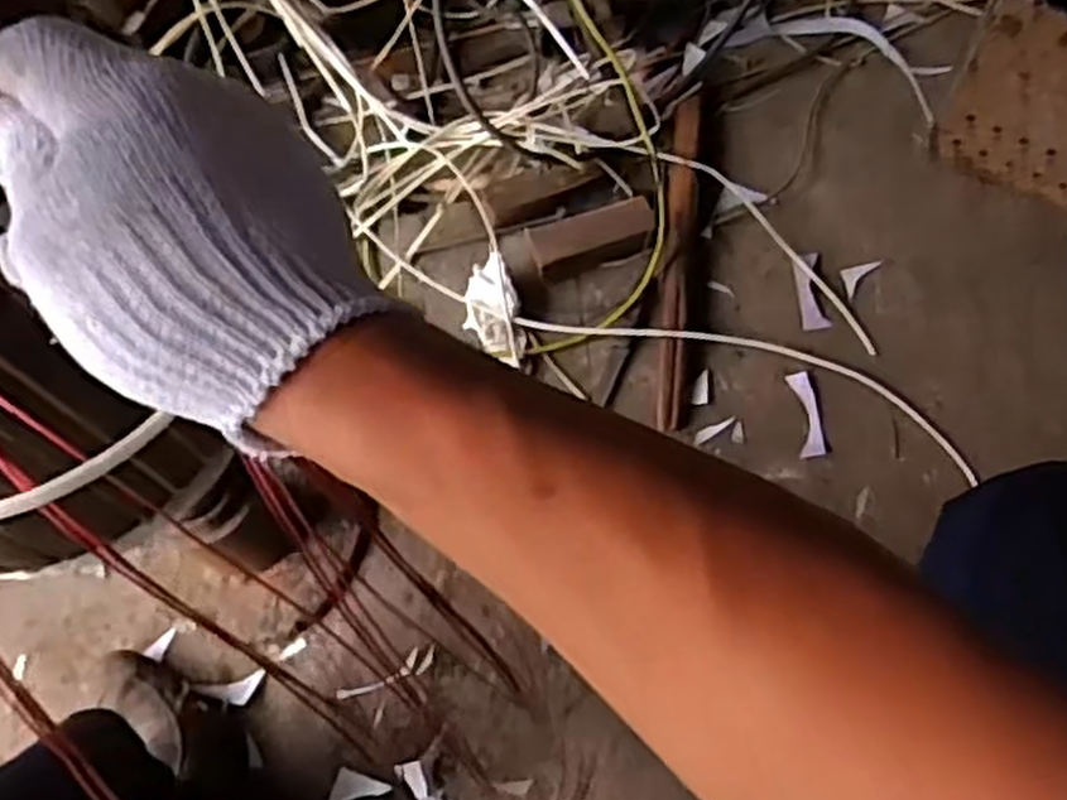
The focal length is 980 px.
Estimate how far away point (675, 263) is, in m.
1.006
